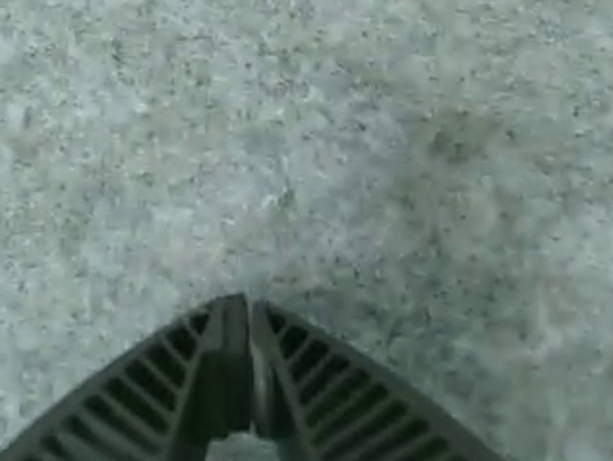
I'm trying to figure out if point [147, 367] or point [229, 111] is closer to the camera. Which?

Point [147, 367]

What's the distance between point [554, 272] and point [229, 111]?

About 7.4 centimeters

What's the camera depth reading for point [565, 200]?

About 18.0 centimeters

Estimate depth: point [497, 122].

About 18.5 centimeters

Report the depth value at point [387, 159].

About 18.1 centimeters

Camera-to-point [374, 214] range?

About 17.7 centimeters

